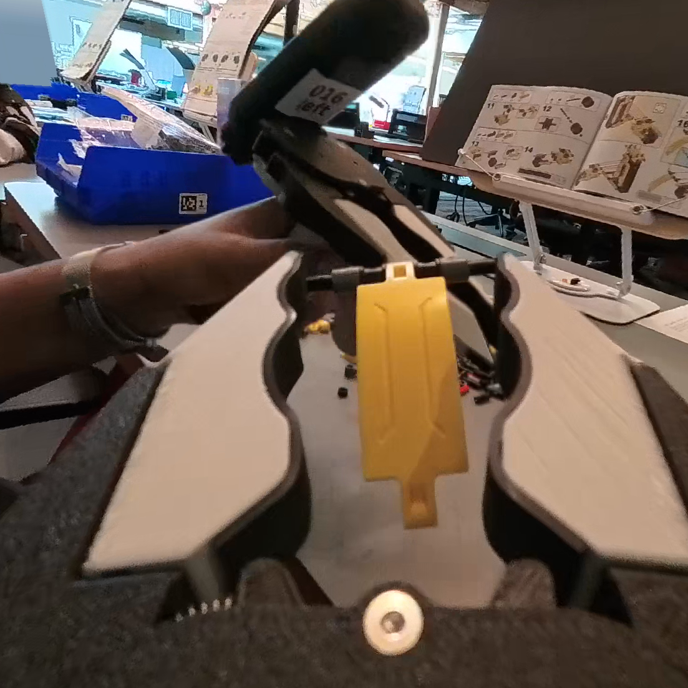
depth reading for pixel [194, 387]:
92 mm.
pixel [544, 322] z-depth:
100 mm.
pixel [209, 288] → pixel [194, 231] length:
33 mm.
